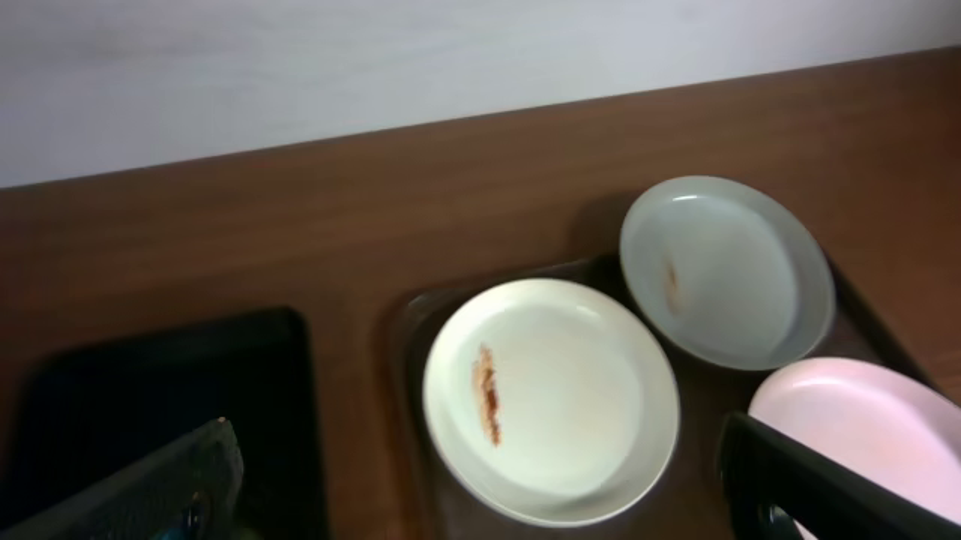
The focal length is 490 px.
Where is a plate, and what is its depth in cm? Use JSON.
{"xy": [551, 405], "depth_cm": 37.3}
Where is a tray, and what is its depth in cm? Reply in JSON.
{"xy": [682, 510], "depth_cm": 33.8}
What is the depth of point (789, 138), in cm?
57.0
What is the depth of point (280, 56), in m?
0.44
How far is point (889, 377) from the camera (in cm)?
38.2
